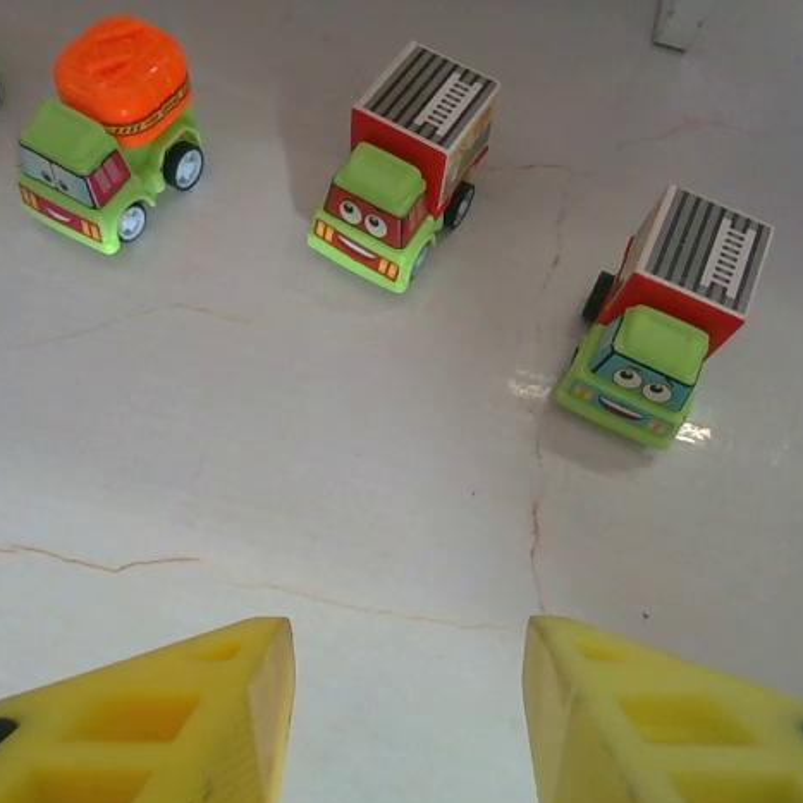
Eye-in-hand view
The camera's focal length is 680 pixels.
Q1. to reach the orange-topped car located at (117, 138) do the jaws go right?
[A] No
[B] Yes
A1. [A]

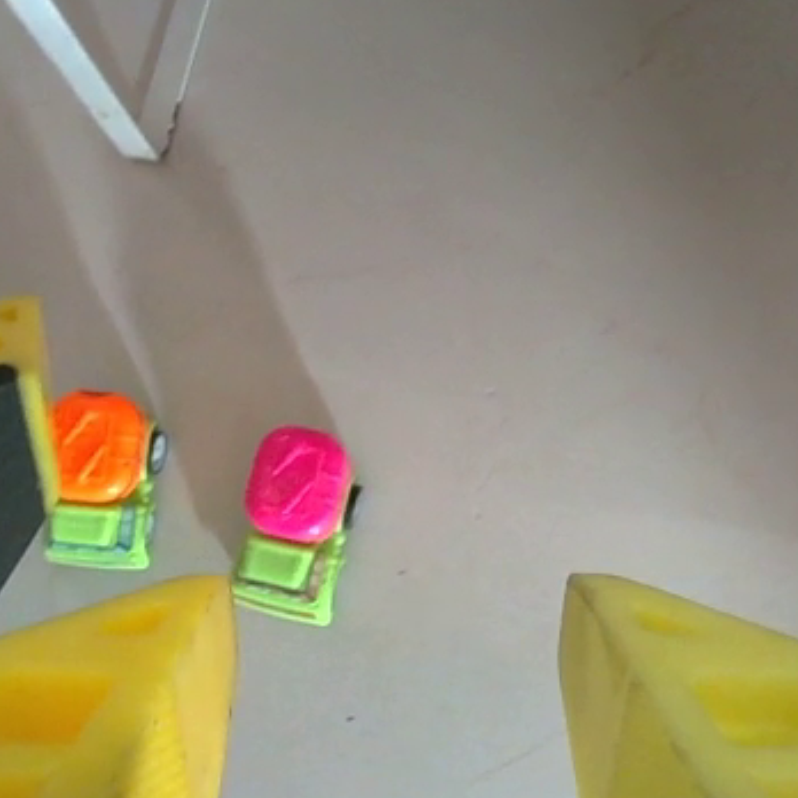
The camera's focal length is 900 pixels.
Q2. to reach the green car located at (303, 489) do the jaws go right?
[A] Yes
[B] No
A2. [B]

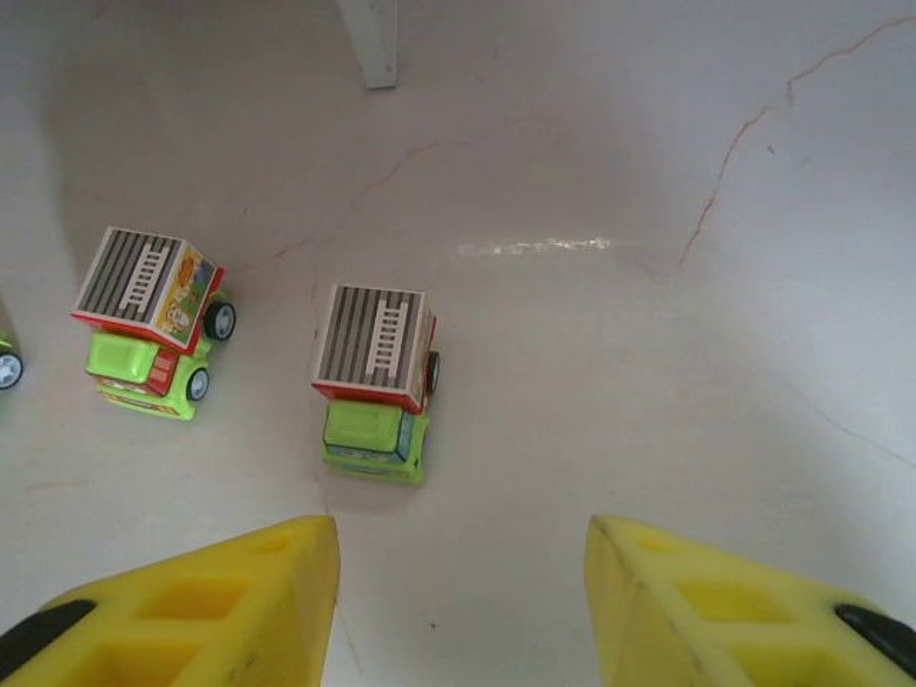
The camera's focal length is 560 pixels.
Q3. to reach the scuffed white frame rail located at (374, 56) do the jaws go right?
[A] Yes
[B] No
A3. [B]

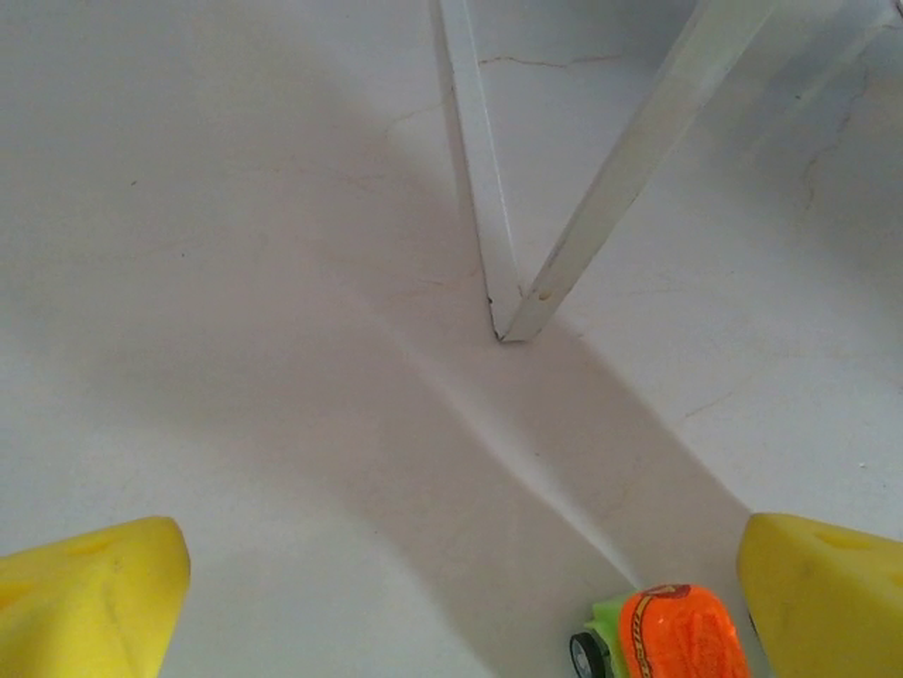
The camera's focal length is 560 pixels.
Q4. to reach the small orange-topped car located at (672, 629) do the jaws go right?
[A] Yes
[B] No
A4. [A]

